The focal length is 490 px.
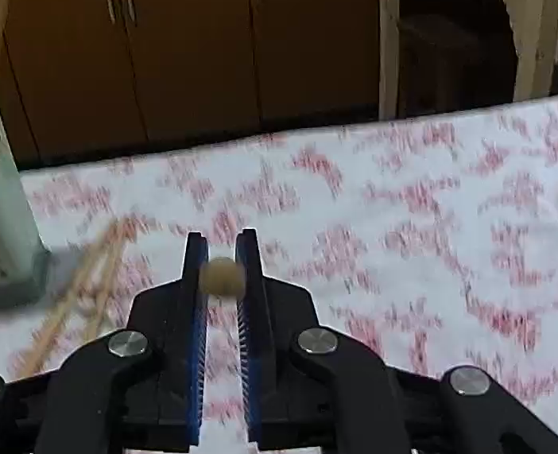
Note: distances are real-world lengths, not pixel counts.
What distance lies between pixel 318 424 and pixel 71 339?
10.20 inches

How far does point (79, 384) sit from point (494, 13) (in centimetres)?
153.3

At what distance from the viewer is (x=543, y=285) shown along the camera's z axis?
308 mm

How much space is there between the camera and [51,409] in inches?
2.55

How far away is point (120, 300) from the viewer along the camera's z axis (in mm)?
317

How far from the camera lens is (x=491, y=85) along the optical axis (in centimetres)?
131.7

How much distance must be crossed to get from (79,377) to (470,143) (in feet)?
1.468

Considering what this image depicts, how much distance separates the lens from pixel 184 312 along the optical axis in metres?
0.094

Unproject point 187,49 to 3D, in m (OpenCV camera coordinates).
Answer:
(-0.277, -0.535, 1.402)

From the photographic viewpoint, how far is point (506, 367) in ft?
0.865

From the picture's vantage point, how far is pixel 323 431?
75mm

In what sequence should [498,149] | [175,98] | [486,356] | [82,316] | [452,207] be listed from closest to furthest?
[486,356]
[82,316]
[452,207]
[498,149]
[175,98]

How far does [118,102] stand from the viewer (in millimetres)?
1465

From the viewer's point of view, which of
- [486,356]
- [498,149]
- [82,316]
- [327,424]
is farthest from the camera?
[498,149]

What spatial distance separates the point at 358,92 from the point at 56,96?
101.6 centimetres

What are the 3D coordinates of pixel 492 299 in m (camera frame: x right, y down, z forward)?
(0.142, 0.053, 0.305)

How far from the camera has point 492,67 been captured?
1265mm

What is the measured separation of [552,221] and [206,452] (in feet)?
1.003

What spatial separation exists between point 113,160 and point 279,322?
163.3 centimetres

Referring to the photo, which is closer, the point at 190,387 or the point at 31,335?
the point at 190,387

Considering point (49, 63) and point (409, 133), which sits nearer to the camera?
point (409, 133)

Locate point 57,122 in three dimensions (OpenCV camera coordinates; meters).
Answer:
(-0.722, -0.325, 1.461)

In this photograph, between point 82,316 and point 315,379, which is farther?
point 82,316
